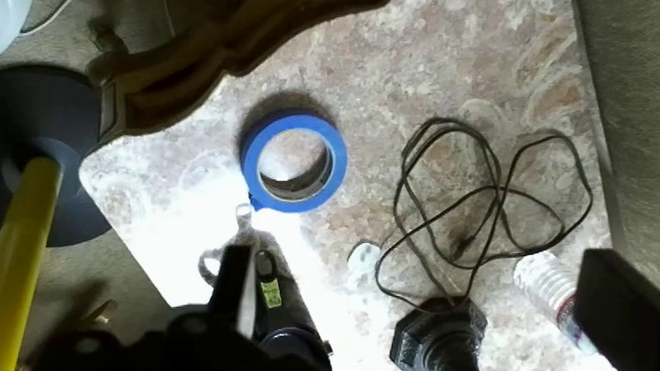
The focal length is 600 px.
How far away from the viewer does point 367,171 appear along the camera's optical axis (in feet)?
2.170

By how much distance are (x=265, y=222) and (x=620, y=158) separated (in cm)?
39.9

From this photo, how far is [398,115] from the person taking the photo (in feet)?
2.109

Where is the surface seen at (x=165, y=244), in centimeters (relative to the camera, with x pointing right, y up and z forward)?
(-17.5, -6.2, 63.0)

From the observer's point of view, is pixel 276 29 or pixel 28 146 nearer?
pixel 276 29

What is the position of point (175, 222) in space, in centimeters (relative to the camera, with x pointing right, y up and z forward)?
(-16.2, -3.9, 62.3)

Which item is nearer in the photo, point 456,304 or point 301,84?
point 301,84

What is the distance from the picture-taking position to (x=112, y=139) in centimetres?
59.5

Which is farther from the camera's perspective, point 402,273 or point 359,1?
point 402,273

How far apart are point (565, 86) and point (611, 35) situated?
7.8 centimetres

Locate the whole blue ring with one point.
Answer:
(295,121)

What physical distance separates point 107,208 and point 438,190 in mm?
362

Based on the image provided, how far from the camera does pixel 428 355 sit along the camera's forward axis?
0.745m

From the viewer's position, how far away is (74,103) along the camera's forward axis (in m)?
1.102

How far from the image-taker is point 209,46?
0.717 meters

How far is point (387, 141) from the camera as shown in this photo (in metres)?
0.653

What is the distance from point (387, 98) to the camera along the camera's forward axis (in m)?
0.633

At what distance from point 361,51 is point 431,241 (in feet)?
0.804
